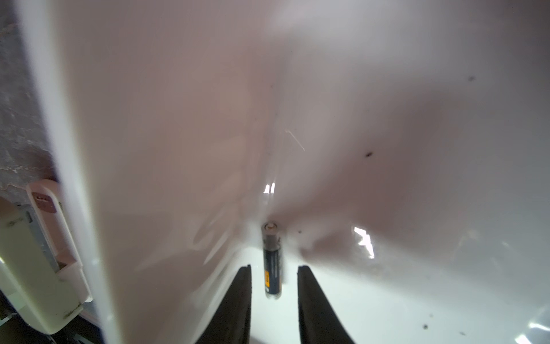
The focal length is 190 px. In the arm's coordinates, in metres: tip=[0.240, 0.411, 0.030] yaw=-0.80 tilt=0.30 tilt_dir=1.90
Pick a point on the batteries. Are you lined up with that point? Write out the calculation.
Batteries: at (270, 261)
Spot straight below the gripper: (277, 263)
Error right in the picture ≈ -0.004 m
Error up in the picture ≈ 0.001 m
Picture right, in the arm's axes = (cos(yaw), sin(yaw)) = (cos(-0.80), sin(-0.80)) = (0.697, -0.717)
Picture up, in the arm's axes = (-sin(yaw), cos(yaw)) = (0.717, 0.697)
Move = error right * picture right + error up * picture up = -0.004 * (0.697, -0.717) + 0.001 * (0.717, 0.697) = (-0.002, 0.004) m
New position = tip + move = (0.240, 0.411) + (-0.002, 0.004) = (0.238, 0.415) m
Length of the move = sqrt((-0.002)^2 + 0.004^2) = 0.004 m
Lined up (within 0.02 m)? 0.004 < 0.02, so yes
